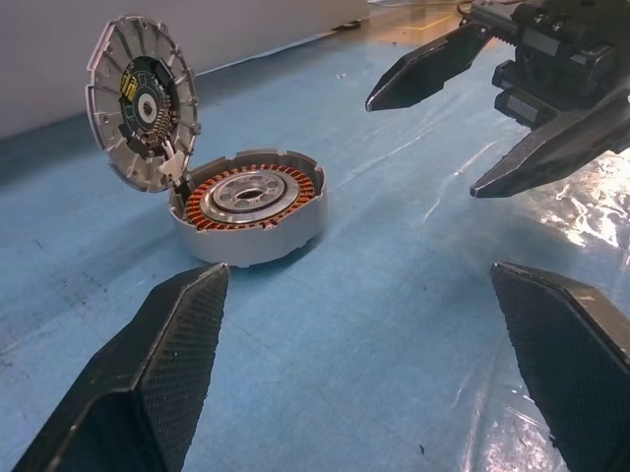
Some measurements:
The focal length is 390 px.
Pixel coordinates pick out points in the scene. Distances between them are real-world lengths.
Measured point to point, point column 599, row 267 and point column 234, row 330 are 7.3in apart.
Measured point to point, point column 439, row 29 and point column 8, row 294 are 29.8in apart.
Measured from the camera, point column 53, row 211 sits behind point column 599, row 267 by 4.7in.
